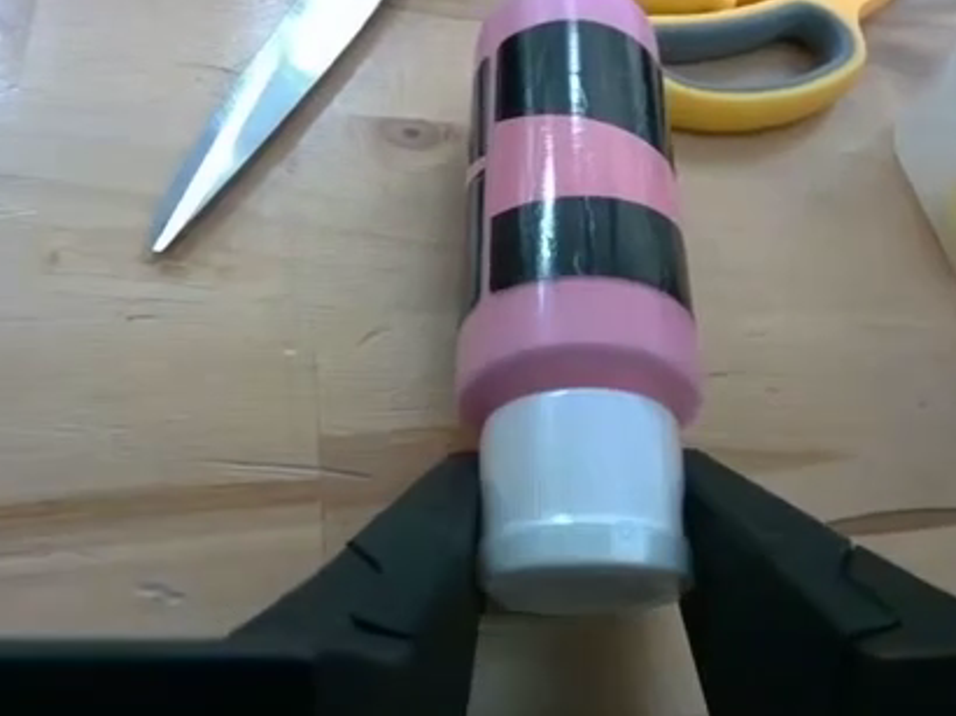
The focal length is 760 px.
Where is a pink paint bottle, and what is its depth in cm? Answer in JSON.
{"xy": [579, 362], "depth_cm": 9.3}
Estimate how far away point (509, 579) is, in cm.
8.8
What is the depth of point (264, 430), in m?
0.110
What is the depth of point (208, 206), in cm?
12.6
